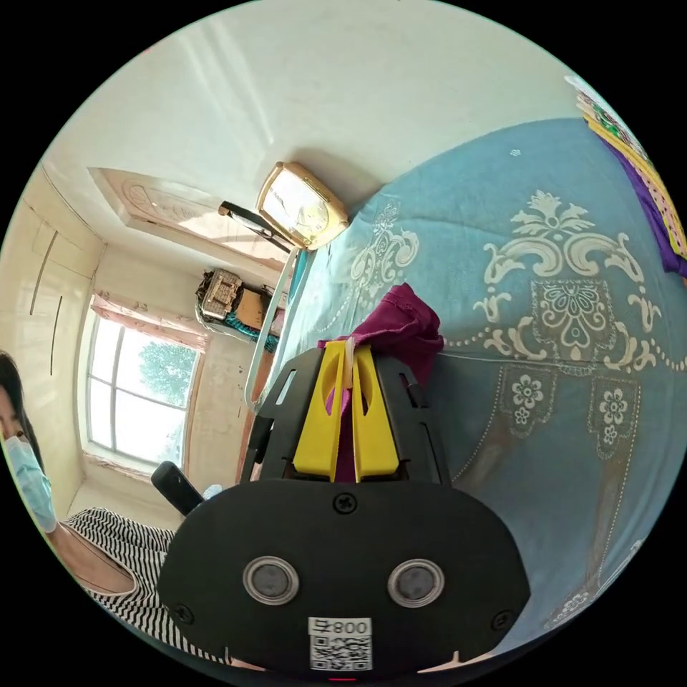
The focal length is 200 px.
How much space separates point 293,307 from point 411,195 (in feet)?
2.343

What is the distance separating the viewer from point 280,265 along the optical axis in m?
1.888

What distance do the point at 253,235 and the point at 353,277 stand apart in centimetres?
125.3

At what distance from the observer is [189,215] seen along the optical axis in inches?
44.17

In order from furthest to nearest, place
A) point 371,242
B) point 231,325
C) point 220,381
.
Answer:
point 220,381 > point 231,325 > point 371,242

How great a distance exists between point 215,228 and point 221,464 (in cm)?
352.5

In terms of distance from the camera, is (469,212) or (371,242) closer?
(469,212)

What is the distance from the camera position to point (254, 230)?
1107 mm

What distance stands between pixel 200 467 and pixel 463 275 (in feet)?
13.598

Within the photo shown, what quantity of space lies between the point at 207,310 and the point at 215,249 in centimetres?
70.2

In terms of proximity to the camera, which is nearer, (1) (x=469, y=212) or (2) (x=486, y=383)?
(2) (x=486, y=383)

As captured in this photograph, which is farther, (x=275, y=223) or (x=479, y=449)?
(x=275, y=223)

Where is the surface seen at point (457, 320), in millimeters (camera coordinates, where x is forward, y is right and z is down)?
(294, 186, -44)

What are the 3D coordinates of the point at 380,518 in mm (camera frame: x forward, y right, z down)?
(41, 10, 44)

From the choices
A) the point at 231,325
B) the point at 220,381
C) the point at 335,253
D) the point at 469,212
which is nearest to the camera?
the point at 469,212

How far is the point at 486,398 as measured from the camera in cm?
22.7

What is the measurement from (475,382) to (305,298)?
30.96 inches

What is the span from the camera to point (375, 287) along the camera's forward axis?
0.500m

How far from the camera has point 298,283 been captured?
1.027 m

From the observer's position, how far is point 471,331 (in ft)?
0.886

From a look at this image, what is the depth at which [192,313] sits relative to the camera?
2.493 meters

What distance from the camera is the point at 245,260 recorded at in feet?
6.156

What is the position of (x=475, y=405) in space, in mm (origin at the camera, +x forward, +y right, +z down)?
(236, 183, 79)
